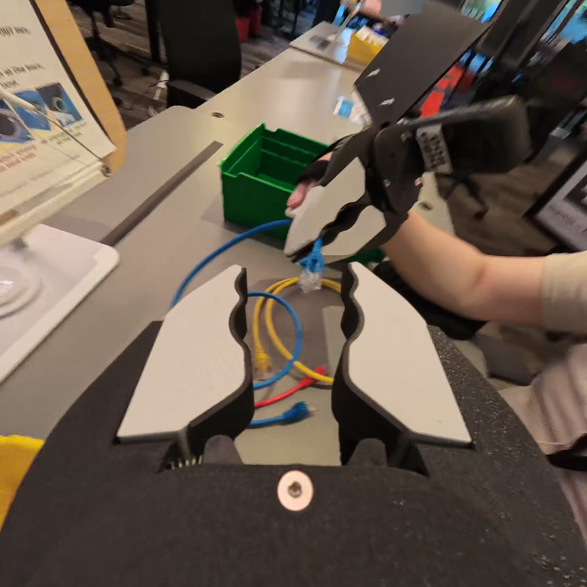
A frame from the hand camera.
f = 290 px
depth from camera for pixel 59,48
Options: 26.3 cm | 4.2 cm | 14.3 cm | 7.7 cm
26.3 cm
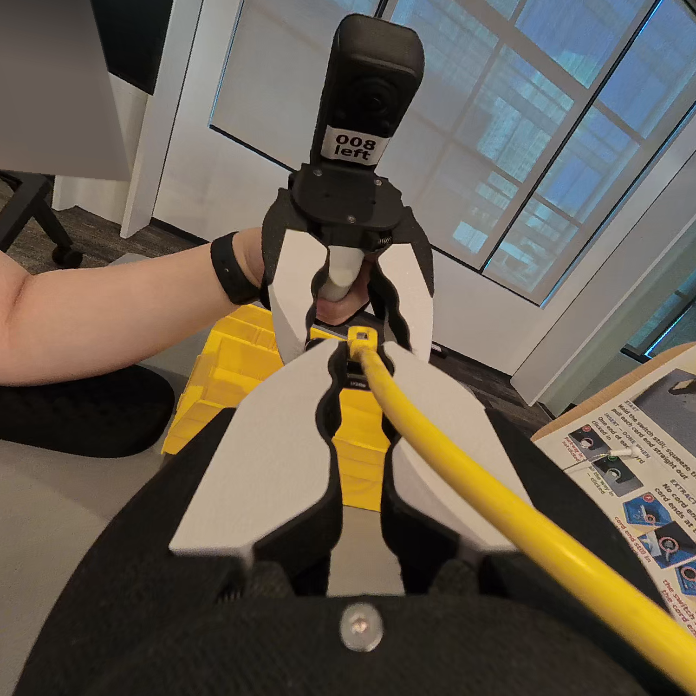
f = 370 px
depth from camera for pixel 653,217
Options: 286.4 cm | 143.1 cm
286.4 cm
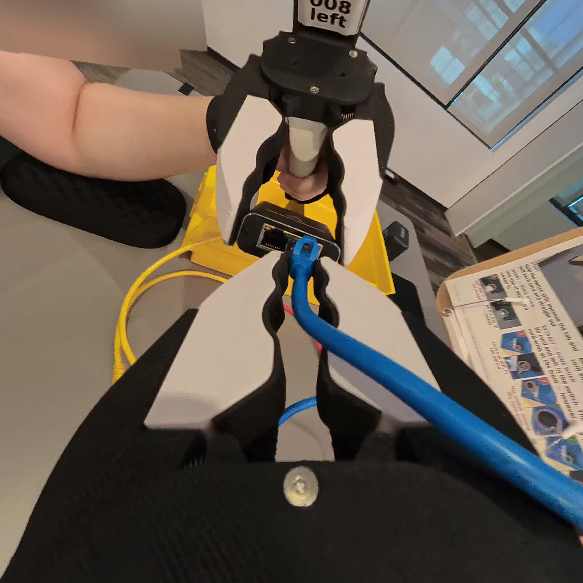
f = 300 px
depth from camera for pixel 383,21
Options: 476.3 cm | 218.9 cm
218.9 cm
